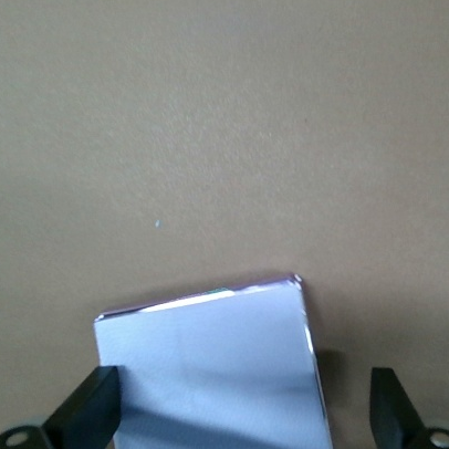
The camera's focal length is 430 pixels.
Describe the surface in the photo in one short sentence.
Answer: It is a plain, smooth, brownish-beige surface.
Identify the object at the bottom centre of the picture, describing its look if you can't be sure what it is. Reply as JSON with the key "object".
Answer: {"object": "pale blue-white rectangular item with shiny edges"}
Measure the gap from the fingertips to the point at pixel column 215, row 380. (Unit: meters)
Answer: Straight-line range from the fingertips to the point at pixel column 215, row 380: 0.021 m.
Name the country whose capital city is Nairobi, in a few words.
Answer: Kenya
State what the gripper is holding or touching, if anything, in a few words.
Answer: Nothing clearly gripped; its jaws are open
